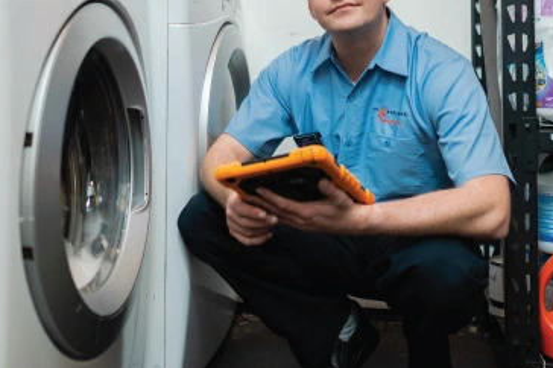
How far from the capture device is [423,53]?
1386mm

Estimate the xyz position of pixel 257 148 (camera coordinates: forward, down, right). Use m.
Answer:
(1.47, -0.07, -0.04)

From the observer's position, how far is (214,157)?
1425mm

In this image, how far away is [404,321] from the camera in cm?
140

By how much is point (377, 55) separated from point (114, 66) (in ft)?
1.66

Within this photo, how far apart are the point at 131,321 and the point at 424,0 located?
3.92 ft

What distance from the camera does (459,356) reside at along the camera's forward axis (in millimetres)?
1699

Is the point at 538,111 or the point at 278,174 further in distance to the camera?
the point at 538,111

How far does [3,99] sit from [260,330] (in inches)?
46.3

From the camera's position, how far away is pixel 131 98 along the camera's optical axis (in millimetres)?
1316

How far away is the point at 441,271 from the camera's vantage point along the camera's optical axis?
124 cm

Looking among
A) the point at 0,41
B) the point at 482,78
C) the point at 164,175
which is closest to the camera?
the point at 0,41

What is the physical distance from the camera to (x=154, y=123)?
1438 mm

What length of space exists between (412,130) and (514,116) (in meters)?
0.20

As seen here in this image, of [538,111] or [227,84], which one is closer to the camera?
[538,111]

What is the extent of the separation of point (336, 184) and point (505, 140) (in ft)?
1.70

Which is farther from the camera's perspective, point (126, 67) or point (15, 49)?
point (126, 67)

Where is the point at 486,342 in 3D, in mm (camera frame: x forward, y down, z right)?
(1790, 415, 548)

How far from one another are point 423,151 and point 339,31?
29 cm

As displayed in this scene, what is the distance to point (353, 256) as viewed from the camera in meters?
1.37

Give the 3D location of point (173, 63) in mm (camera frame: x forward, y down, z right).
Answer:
(1439, -245, -206)

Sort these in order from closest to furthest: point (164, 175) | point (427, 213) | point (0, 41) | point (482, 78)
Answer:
1. point (0, 41)
2. point (427, 213)
3. point (164, 175)
4. point (482, 78)

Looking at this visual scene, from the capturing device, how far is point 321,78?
147cm
